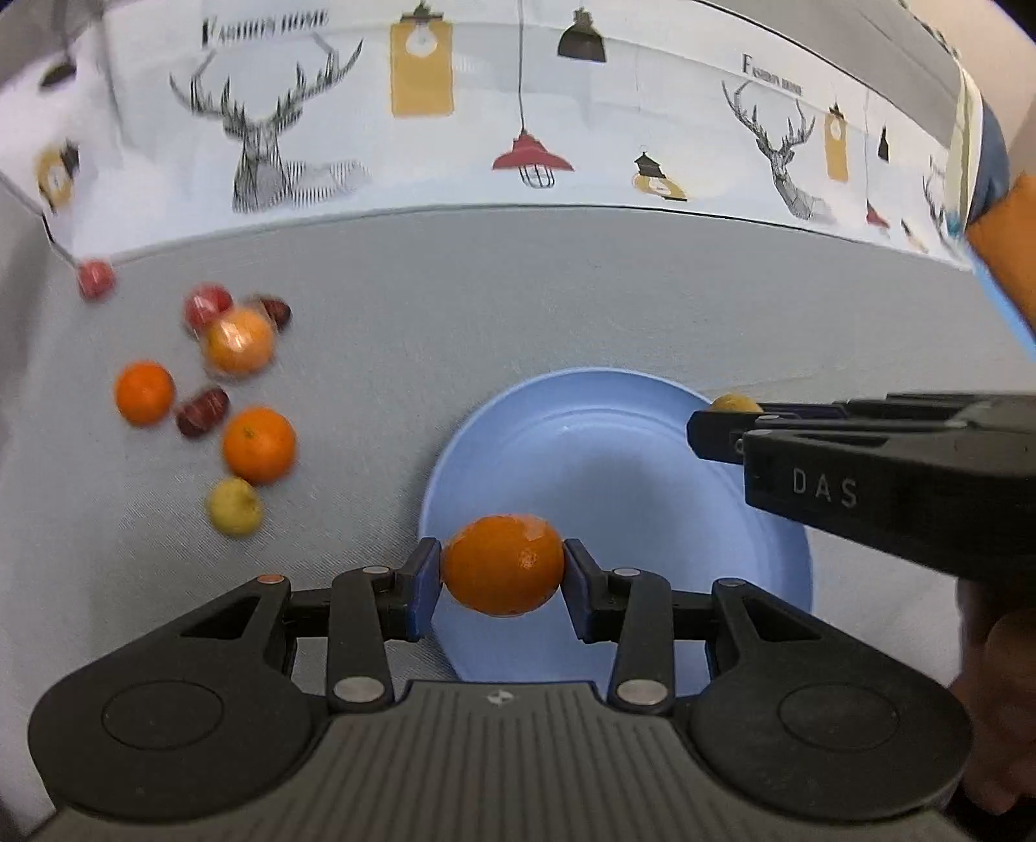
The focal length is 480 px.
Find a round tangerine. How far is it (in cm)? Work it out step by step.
Position in the image: (505, 562)
Opposite edges: (502, 515), (502, 616)
Span in the image = 616 − 515 = 101 px
Actual span ≈ 3.0 cm
Distance from the camera = focal length × actual span ÷ span in the image = 480 × 3.0 ÷ 101 = 14.3 cm
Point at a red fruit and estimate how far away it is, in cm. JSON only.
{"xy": [202, 305], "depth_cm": 24.7}
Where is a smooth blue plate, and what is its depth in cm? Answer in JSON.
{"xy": [588, 451], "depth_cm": 25.3}
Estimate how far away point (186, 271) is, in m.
0.290
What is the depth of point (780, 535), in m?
0.228
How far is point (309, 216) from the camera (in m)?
0.339
